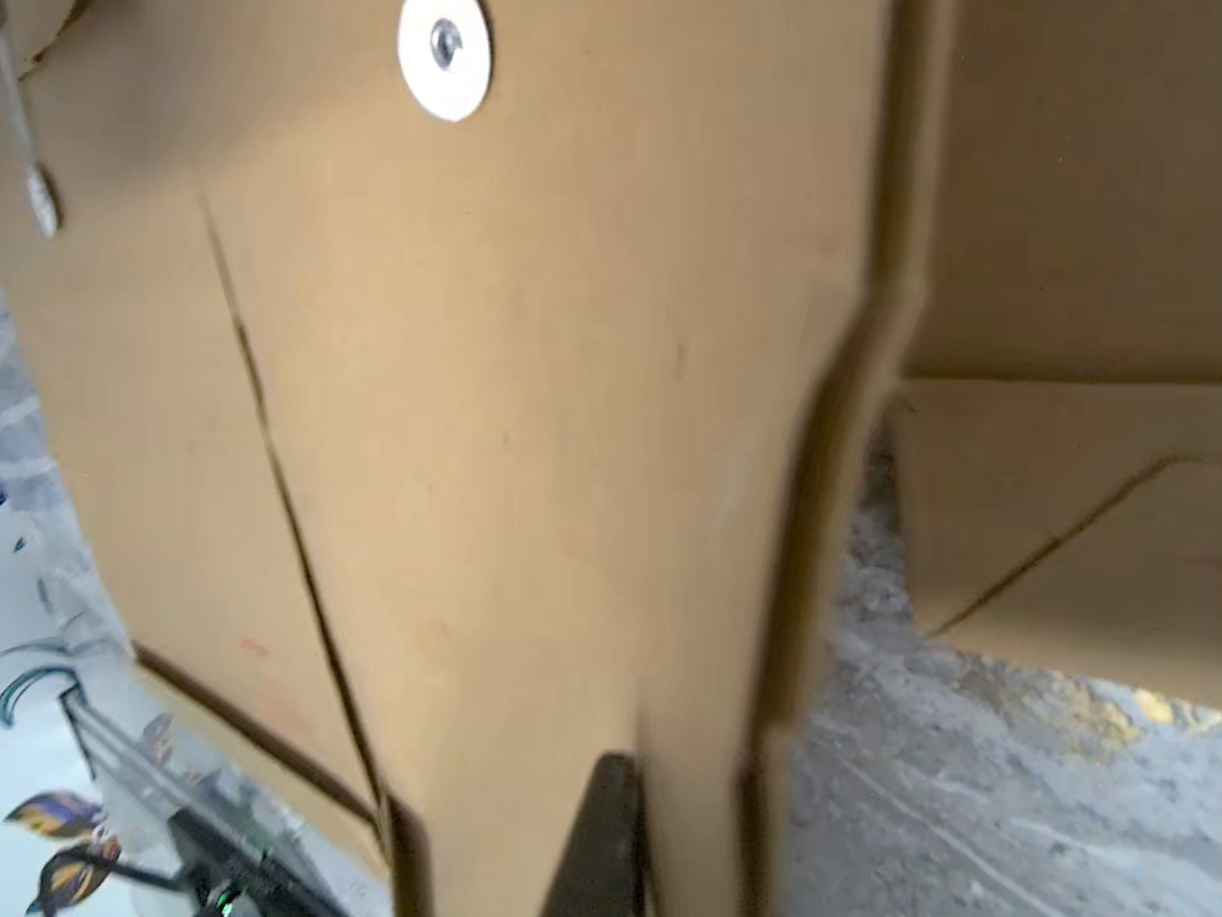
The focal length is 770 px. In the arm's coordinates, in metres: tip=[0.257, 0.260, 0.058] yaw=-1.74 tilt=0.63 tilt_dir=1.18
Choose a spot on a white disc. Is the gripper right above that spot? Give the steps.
White disc: pixel (441, 14)
Where the gripper would land: (836, 593)
Error right in the image ≈ -0.074 m
Error up in the image ≈ 0.088 m
Image right, in the arm's axes = (cos(yaw), sin(yaw)) = (cos(-1.74), sin(-1.74)) = (-0.168, -0.986)
Image up, in the arm's axes = (-sin(yaw), cos(yaw)) = (0.986, -0.168)
Move = error right * image right + error up * image up = -0.074 * (-0.168, -0.986) + 0.088 * (0.986, -0.168) = (0.099, 0.058) m
Target = tip + move = (0.257, 0.260) + (0.099, 0.058) = (0.356, 0.318) m
Length of the move = sqrt(0.099^2 + 0.058^2) = 0.115 m
Lined up (within 0.02 m)? 0.115 >= 0.02, so no
